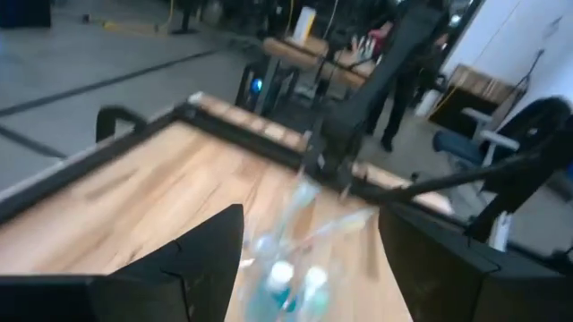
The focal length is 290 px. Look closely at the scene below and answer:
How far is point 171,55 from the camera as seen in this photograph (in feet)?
10.68

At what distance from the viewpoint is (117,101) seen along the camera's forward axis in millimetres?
2152

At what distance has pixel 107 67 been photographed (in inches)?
99.53

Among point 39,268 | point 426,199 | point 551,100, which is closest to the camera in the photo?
point 39,268

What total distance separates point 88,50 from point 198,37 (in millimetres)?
1769

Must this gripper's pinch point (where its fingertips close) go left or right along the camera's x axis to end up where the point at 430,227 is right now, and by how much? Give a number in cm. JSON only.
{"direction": "right", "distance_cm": 3.0}

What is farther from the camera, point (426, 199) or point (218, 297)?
point (426, 199)

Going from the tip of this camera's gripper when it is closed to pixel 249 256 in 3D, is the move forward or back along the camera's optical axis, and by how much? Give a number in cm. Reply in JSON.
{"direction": "forward", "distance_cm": 31.1}

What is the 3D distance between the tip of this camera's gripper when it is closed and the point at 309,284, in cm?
22.8

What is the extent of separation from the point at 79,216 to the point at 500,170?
0.71 m

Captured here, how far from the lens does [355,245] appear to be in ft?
1.71

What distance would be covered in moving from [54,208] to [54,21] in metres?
3.63

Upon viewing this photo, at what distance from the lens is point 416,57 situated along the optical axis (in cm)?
58.2

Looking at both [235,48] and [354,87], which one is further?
[235,48]

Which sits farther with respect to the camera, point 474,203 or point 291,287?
point 474,203

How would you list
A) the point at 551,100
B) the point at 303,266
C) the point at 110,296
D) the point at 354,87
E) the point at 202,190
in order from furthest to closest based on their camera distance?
the point at 551,100 > the point at 354,87 > the point at 202,190 > the point at 303,266 > the point at 110,296

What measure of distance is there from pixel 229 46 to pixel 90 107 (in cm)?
280.9

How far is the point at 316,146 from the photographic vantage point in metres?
0.70

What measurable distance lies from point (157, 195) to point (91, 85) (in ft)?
7.50

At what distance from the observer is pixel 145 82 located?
2532mm

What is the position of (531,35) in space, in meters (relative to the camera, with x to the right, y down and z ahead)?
(3.202, -1.694, 3.783)

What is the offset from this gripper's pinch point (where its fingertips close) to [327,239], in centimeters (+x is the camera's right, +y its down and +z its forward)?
(5.8, 11.4, 40.0)

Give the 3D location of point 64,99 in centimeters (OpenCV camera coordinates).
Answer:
(-152.7, -43.6, 195.3)

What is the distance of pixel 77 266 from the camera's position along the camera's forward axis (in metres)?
0.33

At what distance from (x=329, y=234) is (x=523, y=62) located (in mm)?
4920

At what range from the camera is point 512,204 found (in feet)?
1.92

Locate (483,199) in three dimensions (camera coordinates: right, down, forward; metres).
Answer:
(1.773, 0.328, 2.607)
